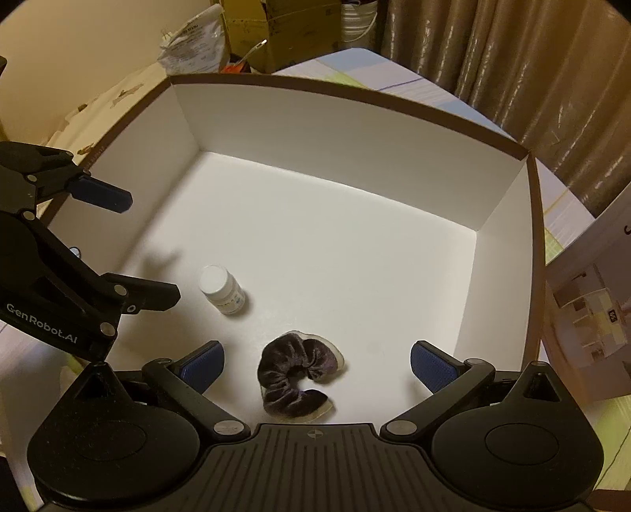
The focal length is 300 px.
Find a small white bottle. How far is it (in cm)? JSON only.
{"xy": [223, 290], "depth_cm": 21.8}
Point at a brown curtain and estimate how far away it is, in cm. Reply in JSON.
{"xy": [513, 71], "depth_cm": 79.0}
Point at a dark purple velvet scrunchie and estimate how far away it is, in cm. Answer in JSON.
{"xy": [298, 372], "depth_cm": 21.6}
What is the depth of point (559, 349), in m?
0.181
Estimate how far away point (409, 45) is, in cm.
105.0
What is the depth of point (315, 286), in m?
0.260
